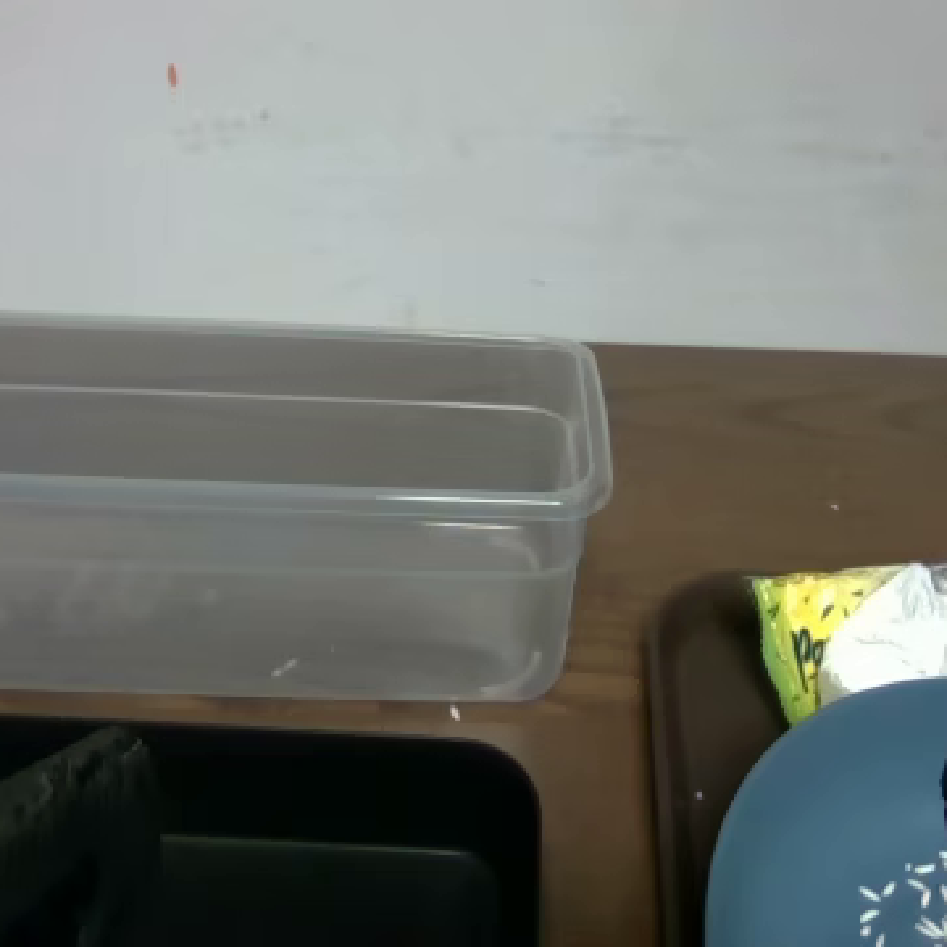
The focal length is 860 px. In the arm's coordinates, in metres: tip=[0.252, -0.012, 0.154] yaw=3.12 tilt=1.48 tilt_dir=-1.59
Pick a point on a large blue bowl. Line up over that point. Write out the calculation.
Large blue bowl: at (835, 829)
Spot straight below the gripper: below the image
Gap right in the image ~ 0.097 m
Gap up in the image ~ 0.101 m
Image right, in the arm's axes = (cos(yaw), sin(yaw)) = (cos(3.12), sin(3.12)) = (-1.000, 0.022)
Image up, in the arm's axes = (-sin(yaw), cos(yaw)) = (-0.022, -1.000)
Move = gap right * image right + gap up * image up = 0.097 * (-1.000, 0.022) + 0.101 * (-0.022, -1.000) = (-0.099, -0.099) m
New position = tip + move = (0.252, -0.012) + (-0.099, -0.099) = (0.153, -0.111) m
Length of the move = sqrt((-0.099)**2 + (-0.099)**2) = 0.140 m
Lined up to begin with (within 0.02 m)? 0.140 >= 0.02, so no
